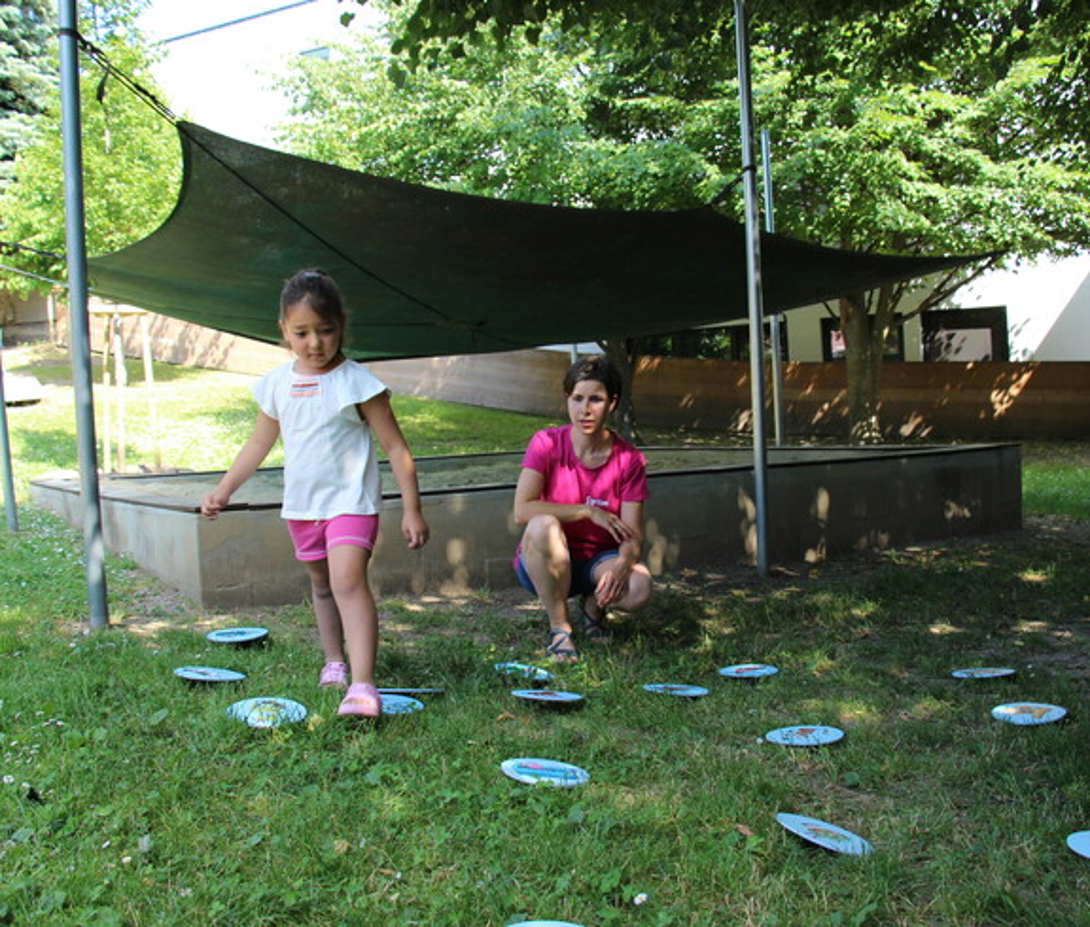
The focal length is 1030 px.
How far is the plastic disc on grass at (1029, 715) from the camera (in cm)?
265.6
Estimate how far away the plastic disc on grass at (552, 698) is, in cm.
272.9
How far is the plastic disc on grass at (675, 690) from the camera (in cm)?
289.5
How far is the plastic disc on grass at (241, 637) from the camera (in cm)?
353.8
